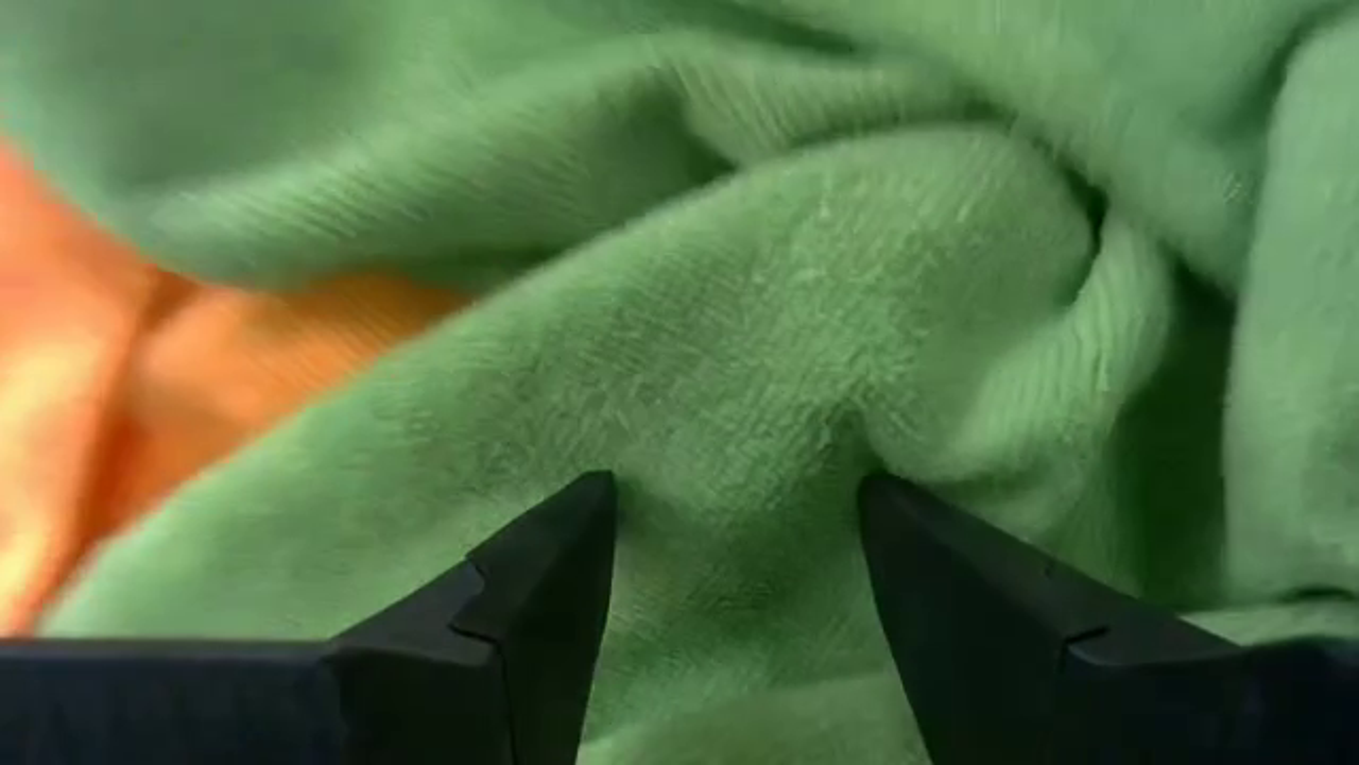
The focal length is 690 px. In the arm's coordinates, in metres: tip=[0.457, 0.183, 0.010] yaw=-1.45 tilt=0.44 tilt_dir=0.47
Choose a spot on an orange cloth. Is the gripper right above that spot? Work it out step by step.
Orange cloth: pixel (88, 426)
Going straight down, the gripper lands at: (747, 507)
Offset right in the image: about -0.111 m
Offset up in the image: about 0.013 m
Image right, in the arm's axes = (cos(yaw), sin(yaw)) = (cos(-1.45), sin(-1.45)) = (0.121, -0.993)
Image up, in the arm's axes = (-sin(yaw), cos(yaw)) = (0.993, 0.121)
Move = offset right * image right + offset up * image up = -0.111 * (0.121, -0.993) + 0.013 * (0.993, 0.121) = (-0.001, 0.112) m
Goal = tip + move = (0.457, 0.183) + (-0.001, 0.112) = (0.456, 0.295) m
Length of the move = sqrt((-0.001)^2 + 0.112^2) = 0.112 m
Lined up (within 0.02 m)? 0.112 >= 0.02, so no
